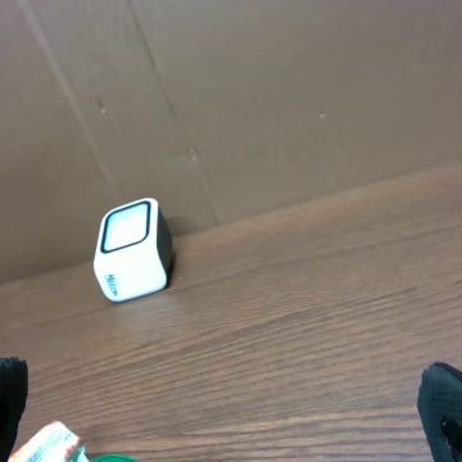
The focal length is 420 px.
Input: Sideways distance, fingertips to the boxy white scanner? Answer in meters.
Output: left 0.115 metres
Input: What is the forward (approach-axis) distance from the jaw tips to the boxy white scanner? Answer in meters.
Output: 0.392 metres
